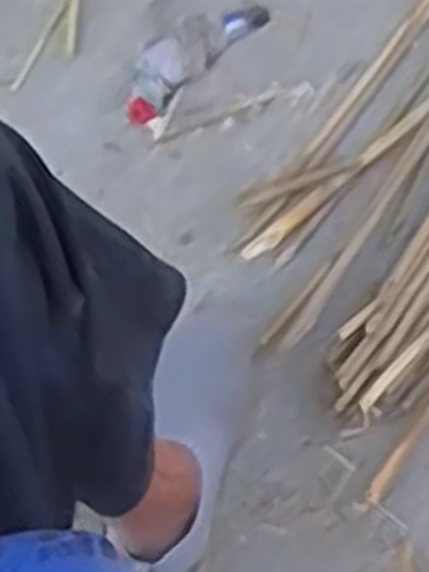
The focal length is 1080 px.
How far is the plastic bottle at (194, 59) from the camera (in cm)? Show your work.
Edge pixels: (255, 3), (135, 126)
Actual size ≈ 16.0 cm
Apparent size = √((255 − 135)² + (126 − 3)²) = 172 px
Distance from the camera = focal length × actual size / apparent size = 1080 × 16.0 / 172 = 100.5 cm
